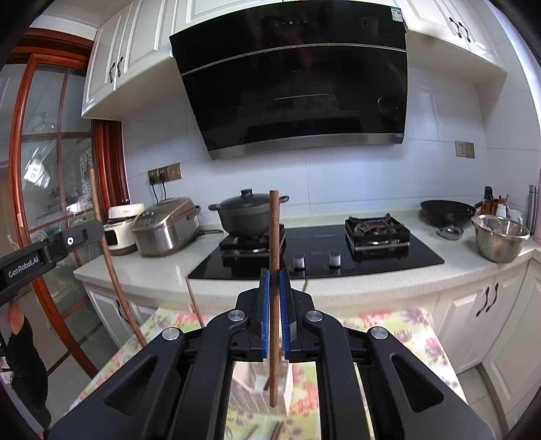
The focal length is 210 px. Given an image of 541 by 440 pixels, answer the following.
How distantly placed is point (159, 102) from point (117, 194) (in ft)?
2.190

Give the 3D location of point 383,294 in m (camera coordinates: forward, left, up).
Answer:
(0.430, -0.269, -0.171)

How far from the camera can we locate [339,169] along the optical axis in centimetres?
93.7

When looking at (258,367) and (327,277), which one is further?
(327,277)

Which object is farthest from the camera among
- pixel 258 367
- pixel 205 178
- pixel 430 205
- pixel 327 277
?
pixel 205 178

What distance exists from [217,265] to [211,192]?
0.528 m

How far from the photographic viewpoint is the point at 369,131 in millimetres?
756

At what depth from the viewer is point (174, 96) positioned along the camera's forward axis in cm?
94.9

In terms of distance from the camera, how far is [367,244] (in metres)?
0.636

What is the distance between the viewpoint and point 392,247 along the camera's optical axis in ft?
2.026

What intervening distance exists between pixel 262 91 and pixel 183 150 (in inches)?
22.93

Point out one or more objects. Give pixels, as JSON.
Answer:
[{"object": "wood-framed glass door", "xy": [51, 152]}]

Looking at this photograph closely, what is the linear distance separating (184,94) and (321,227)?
103.3 cm

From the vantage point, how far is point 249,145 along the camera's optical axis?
0.872 metres

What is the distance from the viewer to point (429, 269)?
0.445 metres

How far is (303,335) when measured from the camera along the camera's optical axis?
0.069 metres

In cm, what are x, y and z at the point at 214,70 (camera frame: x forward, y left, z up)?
(62.5, 22.1, 59.1)

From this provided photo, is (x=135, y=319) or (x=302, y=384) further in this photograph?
(x=135, y=319)
